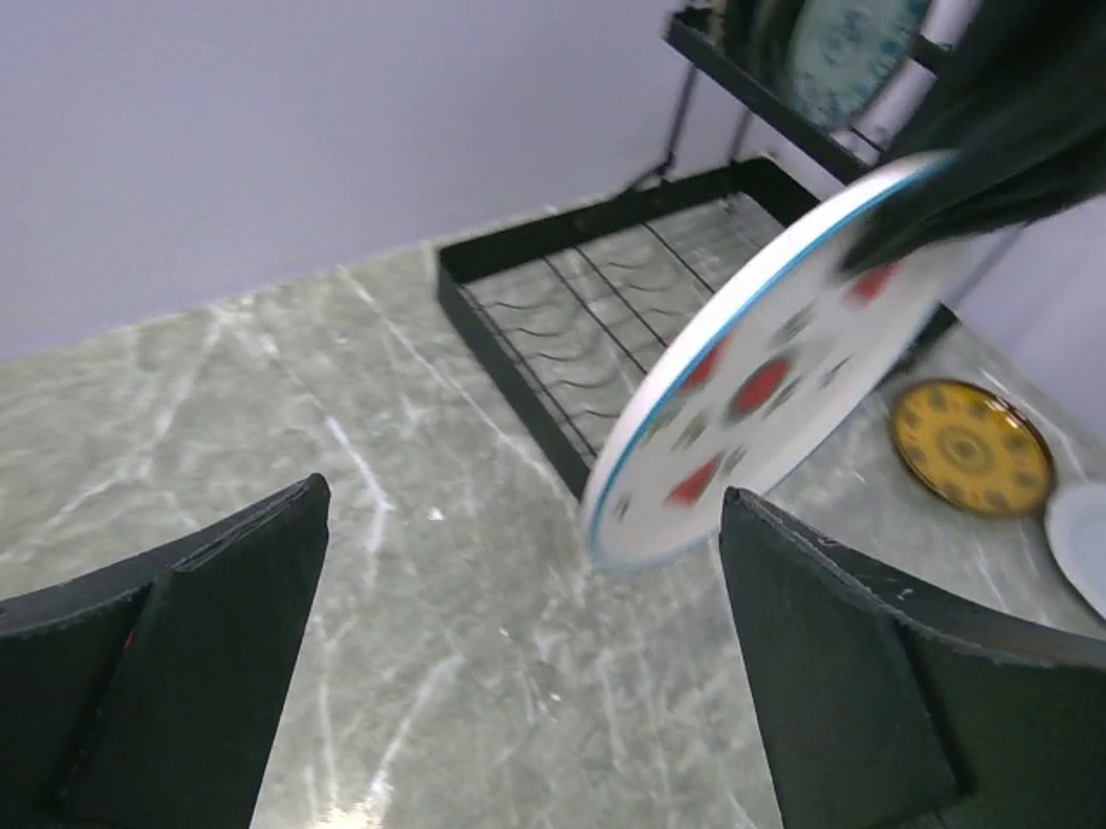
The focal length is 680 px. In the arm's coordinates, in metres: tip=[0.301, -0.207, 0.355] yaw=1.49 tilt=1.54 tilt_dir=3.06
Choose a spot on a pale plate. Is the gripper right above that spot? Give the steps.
Pale plate: at (788, 346)
Where the gripper would land: (467, 780)
Gap right in the picture ≈ 0.112 m
Gap up in the picture ≈ 0.119 m
Picture right, in the arm's axes = (cos(yaw), sin(yaw)) = (cos(1.49), sin(1.49)) = (0.081, 0.997)
Picture up, in the arm's axes = (-sin(yaw), cos(yaw)) = (-0.997, 0.081)
Move = gap right × picture right + gap up × picture up = 0.112 × (0.081, 0.997) + 0.119 × (-0.997, 0.081) = (-0.110, 0.121) m
Target = tip + move = (0.301, -0.207) + (-0.110, 0.121) = (0.191, -0.086) m
Length of the move = √((-0.110)² + 0.121²) = 0.164 m
Lined up (within 0.02 m)? 0.164 ≥ 0.02, so no
